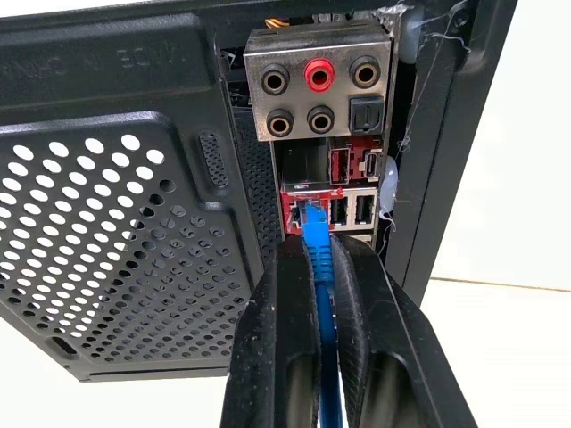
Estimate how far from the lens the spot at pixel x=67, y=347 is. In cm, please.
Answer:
18.3 centimetres
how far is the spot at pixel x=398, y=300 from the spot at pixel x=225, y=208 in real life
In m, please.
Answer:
0.067 metres
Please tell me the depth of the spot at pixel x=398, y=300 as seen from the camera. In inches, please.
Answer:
2.7 inches
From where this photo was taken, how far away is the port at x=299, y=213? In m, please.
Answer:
0.120 metres
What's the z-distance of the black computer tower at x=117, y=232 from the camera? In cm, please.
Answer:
12.3 centimetres
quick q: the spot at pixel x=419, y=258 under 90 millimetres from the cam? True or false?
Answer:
False
